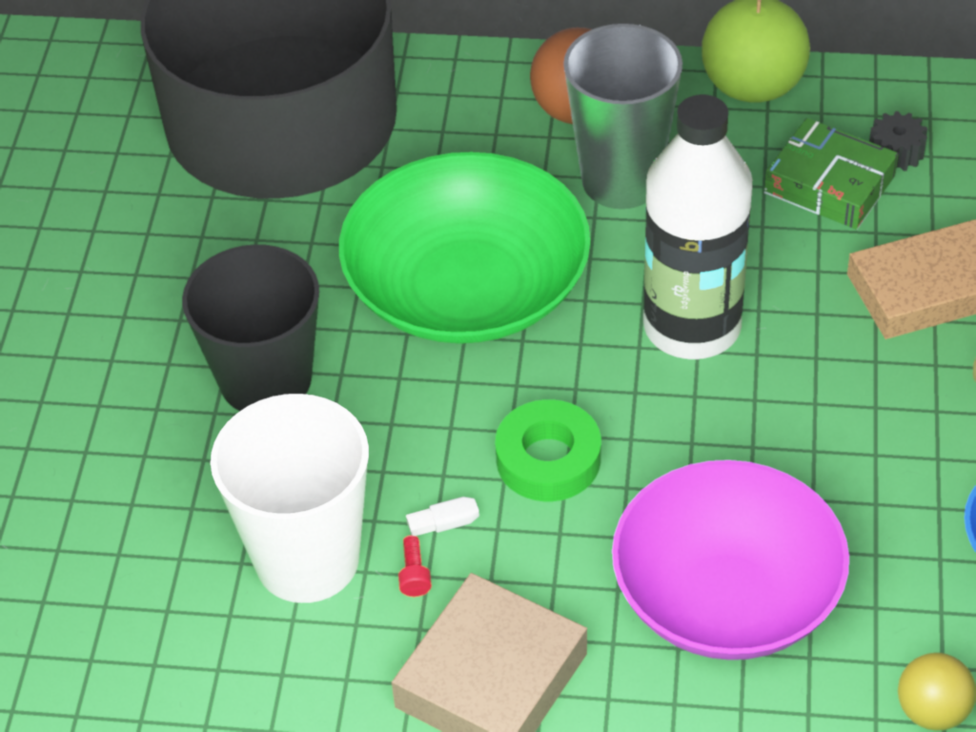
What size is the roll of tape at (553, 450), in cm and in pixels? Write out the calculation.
Actual size ~ 6.3 cm
Edges: (496, 450), (599, 450)
Size in the image = 599 - 496 = 103 px
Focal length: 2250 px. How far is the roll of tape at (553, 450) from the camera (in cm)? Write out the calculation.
Depth = focal length * actual size / size in the image = 2250 * 6.3 / 103 = 137.6 cm
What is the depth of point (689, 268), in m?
1.369
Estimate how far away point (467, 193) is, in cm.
150.9
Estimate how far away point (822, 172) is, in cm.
150.4
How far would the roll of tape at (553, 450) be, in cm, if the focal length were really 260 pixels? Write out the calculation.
Depth = focal length * actual size / size in the image = 260 * 6.3 / 103 = 15.9 cm
